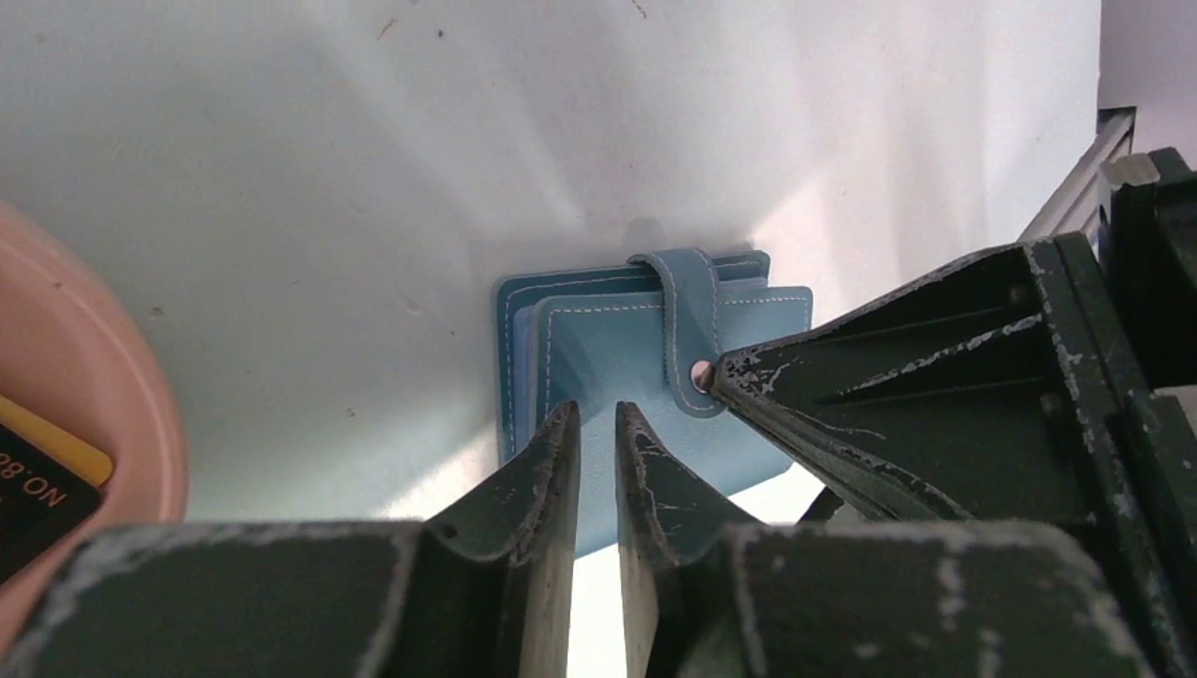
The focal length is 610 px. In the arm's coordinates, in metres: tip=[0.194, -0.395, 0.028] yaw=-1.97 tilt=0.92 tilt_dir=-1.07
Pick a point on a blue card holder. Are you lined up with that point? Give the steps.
Blue card holder: at (609, 331)
Spot straight below the gripper: (551, 396)
Gap right in the image ≈ 0.007 m
Gap up in the image ≈ 0.019 m
Image right, in the arm's axes = (cos(yaw), sin(yaw)) = (cos(-1.97), sin(-1.97)) = (-0.389, -0.921)
Image up, in the arm's axes = (-sin(yaw), cos(yaw)) = (0.921, -0.389)
Move = gap right · image right + gap up · image up = 0.007 · (-0.389, -0.921) + 0.019 · (0.921, -0.389) = (0.015, -0.014) m
New position = tip + move = (0.194, -0.395) + (0.015, -0.014) = (0.209, -0.409) m
Length of the move = √(0.015² + (-0.014)²) = 0.021 m
Lined up (within 0.02 m)? 0.021 ≥ 0.02, so no
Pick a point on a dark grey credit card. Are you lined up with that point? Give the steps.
Dark grey credit card: at (47, 497)
Spot straight below the gripper: (551, 396)
Gap right in the image ≈ -0.101 m
Gap up in the image ≈ 0.005 m, ignoring height (the point only appears below the landing spot because of the viewpoint)
Image right, in the arm's axes = (cos(yaw), sin(yaw)) = (cos(-1.97), sin(-1.97)) = (-0.389, -0.921)
Image up, in the arm's axes = (-sin(yaw), cos(yaw)) = (0.921, -0.389)
Move = gap right · image right + gap up · image up = -0.101 · (-0.389, -0.921) + 0.005 · (0.921, -0.389) = (0.044, 0.091) m
New position = tip + move = (0.194, -0.395) + (0.044, 0.091) = (0.238, -0.304) m
Length of the move = √(0.044² + 0.091²) = 0.101 m
Lined up (within 0.02 m)? 0.101 ≥ 0.02, so no
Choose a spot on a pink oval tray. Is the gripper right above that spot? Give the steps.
Pink oval tray: at (81, 373)
Spot straight below the gripper: (551, 396)
Gap right in the image ≈ -0.095 m
Gap up in the image ≈ 0.024 m
Image right, in the arm's axes = (cos(yaw), sin(yaw)) = (cos(-1.97), sin(-1.97)) = (-0.389, -0.921)
Image up, in the arm's axes = (-sin(yaw), cos(yaw)) = (0.921, -0.389)
Move = gap right · image right + gap up · image up = -0.095 · (-0.389, -0.921) + 0.024 · (0.921, -0.389) = (0.059, 0.078) m
New position = tip + move = (0.194, -0.395) + (0.059, 0.078) = (0.253, -0.317) m
Length of the move = √(0.059² + 0.078²) = 0.098 m
Lined up (within 0.02 m)? 0.098 ≥ 0.02, so no
